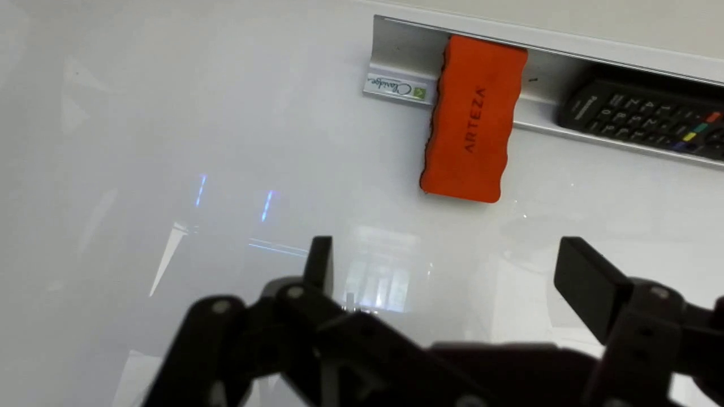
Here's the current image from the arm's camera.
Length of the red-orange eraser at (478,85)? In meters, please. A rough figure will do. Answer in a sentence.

The longest visible dimension of the red-orange eraser at (478,85) is 0.11m.

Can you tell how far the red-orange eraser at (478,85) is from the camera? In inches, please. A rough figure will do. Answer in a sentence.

From the viewpoint of this photo, the red-orange eraser at (478,85) is 11in away.

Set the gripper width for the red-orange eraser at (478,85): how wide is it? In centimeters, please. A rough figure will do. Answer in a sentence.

The red-orange eraser at (478,85) measures 5cm across.

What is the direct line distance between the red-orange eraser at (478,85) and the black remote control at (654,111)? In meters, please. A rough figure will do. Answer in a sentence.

The estimated distance from the black remote control at (654,111) to the red-orange eraser at (478,85) is 0.13m.

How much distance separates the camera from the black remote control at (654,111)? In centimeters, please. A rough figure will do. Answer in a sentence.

Measured from the camera, the black remote control at (654,111) is 30cm away.

